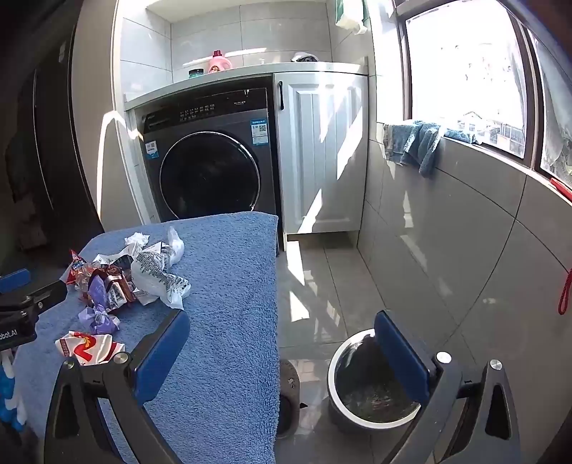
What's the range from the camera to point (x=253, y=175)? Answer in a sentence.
From where the picture was taken, point (x=253, y=175) is about 0.899 m away.

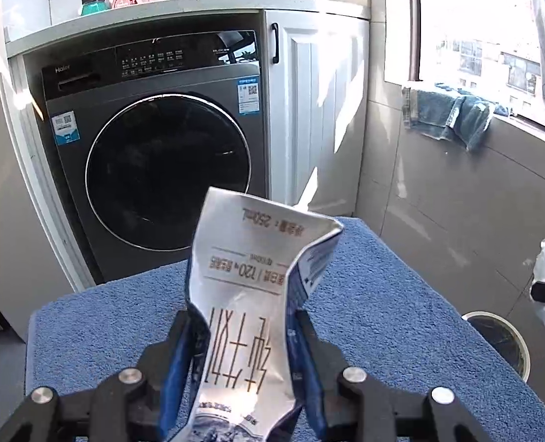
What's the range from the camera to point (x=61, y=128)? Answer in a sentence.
From where the picture was taken, point (x=61, y=128) is about 0.622 m away.

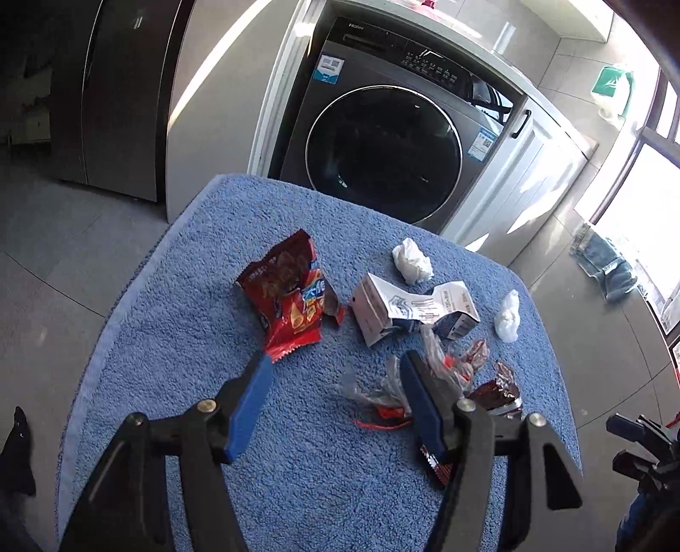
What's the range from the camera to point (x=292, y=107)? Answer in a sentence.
From where the picture was taken, point (x=292, y=107) is about 0.644 m away.

